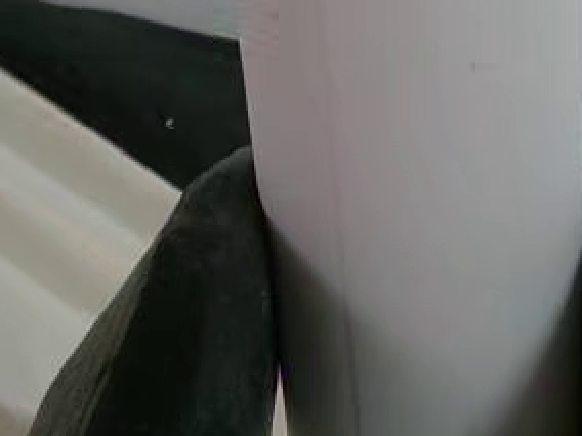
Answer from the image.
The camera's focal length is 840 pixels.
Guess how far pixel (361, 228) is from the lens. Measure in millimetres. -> 69 millimetres
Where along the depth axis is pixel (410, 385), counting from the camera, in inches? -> 2.8 inches
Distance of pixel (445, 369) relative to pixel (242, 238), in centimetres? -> 2.1 centimetres
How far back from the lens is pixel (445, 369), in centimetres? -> 7.1 centimetres
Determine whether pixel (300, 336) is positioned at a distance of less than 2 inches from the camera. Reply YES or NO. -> NO
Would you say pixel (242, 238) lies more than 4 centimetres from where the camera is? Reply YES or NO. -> YES
